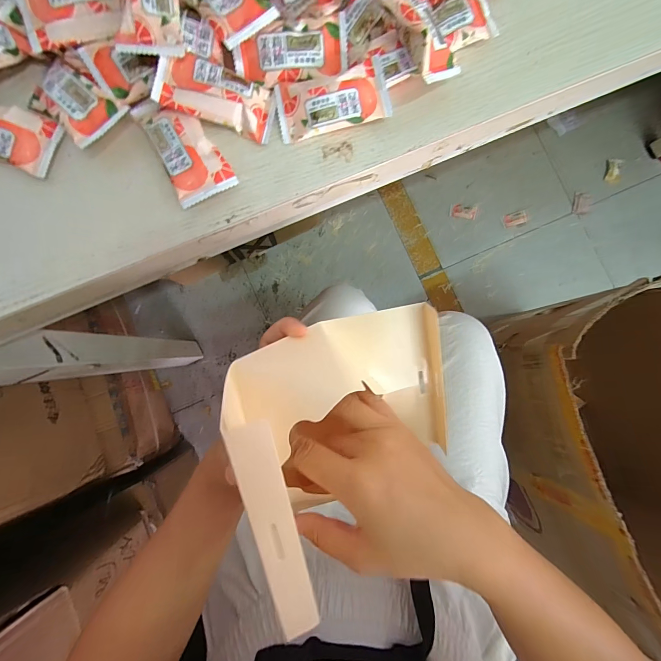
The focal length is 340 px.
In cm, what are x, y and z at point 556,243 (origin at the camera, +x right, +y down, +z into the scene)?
(67.3, -26.0, 100.1)

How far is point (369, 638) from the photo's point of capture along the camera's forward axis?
0.29m

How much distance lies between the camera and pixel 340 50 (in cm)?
22.9

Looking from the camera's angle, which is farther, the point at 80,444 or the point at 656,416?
the point at 656,416

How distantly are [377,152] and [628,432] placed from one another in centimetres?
94.3

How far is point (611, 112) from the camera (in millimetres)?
1011

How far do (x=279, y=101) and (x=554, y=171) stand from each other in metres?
1.10

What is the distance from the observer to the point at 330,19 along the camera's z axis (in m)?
0.22

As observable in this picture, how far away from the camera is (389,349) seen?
0.799 feet

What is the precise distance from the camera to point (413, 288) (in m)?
0.98

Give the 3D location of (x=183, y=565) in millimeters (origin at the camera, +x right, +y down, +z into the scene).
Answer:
(-103, 166, 237)

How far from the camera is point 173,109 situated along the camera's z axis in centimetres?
21.4

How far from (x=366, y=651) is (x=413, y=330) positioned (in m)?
0.27

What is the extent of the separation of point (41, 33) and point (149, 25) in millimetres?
71

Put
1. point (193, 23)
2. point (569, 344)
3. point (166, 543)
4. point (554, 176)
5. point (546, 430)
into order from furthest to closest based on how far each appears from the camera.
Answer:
point (554, 176) → point (546, 430) → point (569, 344) → point (166, 543) → point (193, 23)

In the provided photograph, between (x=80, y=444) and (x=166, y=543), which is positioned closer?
(x=166, y=543)

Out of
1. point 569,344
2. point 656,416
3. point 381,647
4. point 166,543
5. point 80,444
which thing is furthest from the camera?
point 656,416

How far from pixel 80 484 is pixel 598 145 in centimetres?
154.1

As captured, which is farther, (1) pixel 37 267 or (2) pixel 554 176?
(2) pixel 554 176

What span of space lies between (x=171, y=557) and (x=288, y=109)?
0.33 meters

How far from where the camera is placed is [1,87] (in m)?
0.23

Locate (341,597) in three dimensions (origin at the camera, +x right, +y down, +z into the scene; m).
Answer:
(0.010, 0.246, 0.309)

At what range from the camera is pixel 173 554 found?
237 mm
